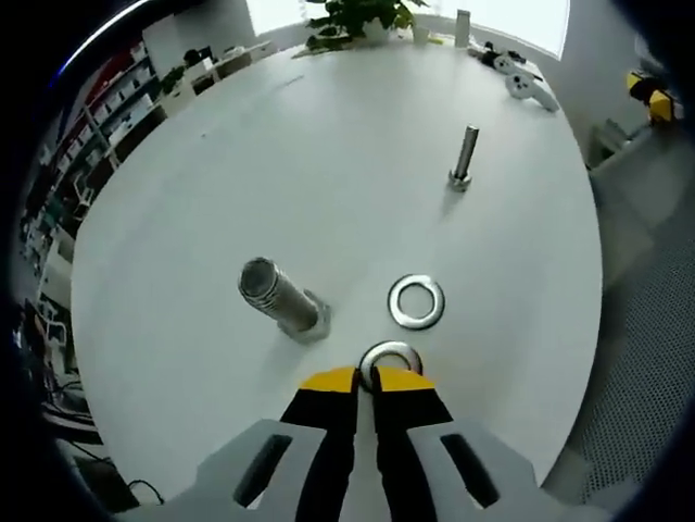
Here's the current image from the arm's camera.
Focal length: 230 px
How far off is the spot at (444, 268) from whoever took this picture? (Unit: millimeters) Answer in a sentence.
Answer:
It's roughly 147 mm from the lens.
How far is the spot at (440, 152) from me, looking through this camera? (Unit: millimeters) Tell me briefly.
Answer:
Close to 202 mm.
Is the distance from the camera to the spot at (369, 100) greater than the distance to the spot at (376, 319)? (Y/N)
Answer:
Y.
Which has more distance from the camera: the spot at (306, 301) or the spot at (358, 81)? Answer in a sentence.
Answer:
The spot at (358, 81) lies farther out.
